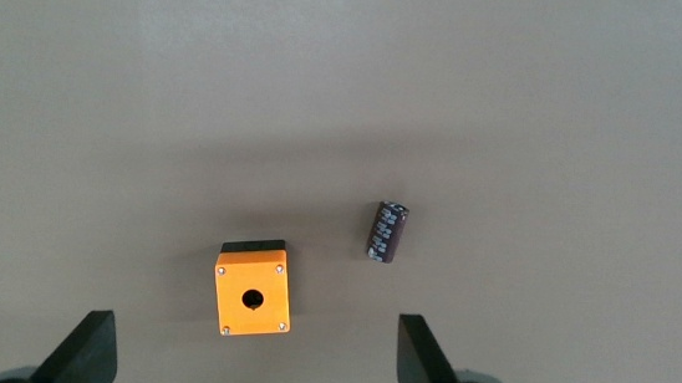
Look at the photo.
Looking at this frame, how far are the fingertips from the orange cube located at (254, 294)? Tell me briefly.
Something like 356 millimeters.
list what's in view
An orange and black box, a dark printed cylinder, two gripper fingers and a grey surface.
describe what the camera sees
An orange box with a black back edge and a round hole in its face sits on a plain grey surface beside a dark cylinder with pale printing, with two dark gripper fingers at the bottom edge.
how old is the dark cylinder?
Can't tell from the photo.
